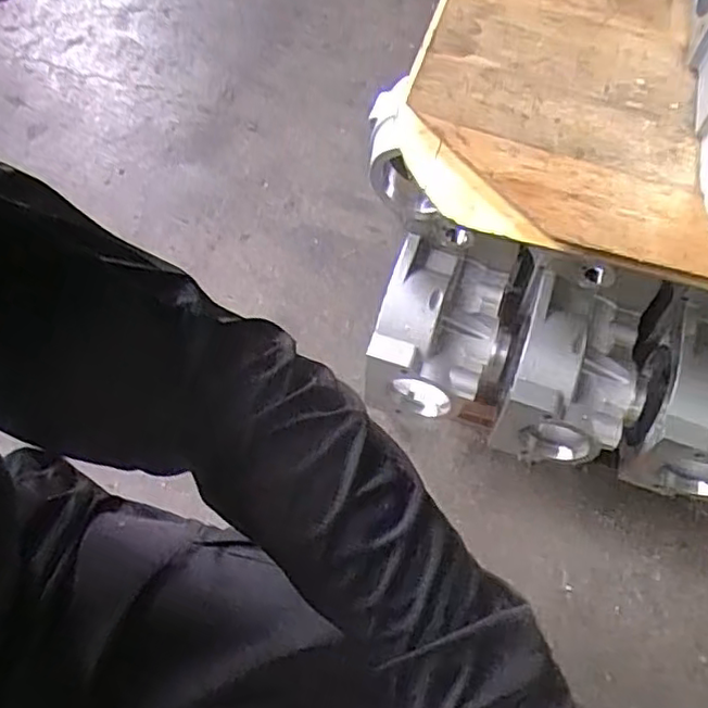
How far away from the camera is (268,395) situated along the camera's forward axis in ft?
1.011

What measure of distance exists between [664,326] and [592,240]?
25.8cm

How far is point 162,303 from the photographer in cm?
30.1

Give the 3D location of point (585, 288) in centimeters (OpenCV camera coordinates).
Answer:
(26.6, -7.5, 79.8)

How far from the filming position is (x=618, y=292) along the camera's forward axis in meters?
0.789

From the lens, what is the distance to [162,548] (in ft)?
1.788

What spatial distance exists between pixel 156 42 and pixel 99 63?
0.449ft

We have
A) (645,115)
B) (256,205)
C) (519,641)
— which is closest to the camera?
(519,641)

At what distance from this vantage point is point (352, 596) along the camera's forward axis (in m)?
0.299

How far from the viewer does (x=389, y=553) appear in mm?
294

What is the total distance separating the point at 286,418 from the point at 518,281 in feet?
1.937

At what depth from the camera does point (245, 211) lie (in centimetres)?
128.7

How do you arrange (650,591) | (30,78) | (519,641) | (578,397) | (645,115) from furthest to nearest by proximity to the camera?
1. (30,78)
2. (650,591)
3. (578,397)
4. (645,115)
5. (519,641)

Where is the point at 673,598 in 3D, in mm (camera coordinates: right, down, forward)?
(425, 325, 924)

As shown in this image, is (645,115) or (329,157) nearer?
(645,115)

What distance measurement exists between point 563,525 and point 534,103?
591mm

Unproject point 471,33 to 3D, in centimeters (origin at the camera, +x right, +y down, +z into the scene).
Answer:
(13.1, -35.6, 77.2)

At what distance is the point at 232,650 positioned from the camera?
0.501m

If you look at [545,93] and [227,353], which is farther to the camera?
[545,93]

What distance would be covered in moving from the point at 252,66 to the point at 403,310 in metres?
0.967

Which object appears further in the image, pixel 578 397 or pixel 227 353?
pixel 578 397

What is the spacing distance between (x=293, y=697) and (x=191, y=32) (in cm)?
149.2

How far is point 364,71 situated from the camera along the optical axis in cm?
144.3
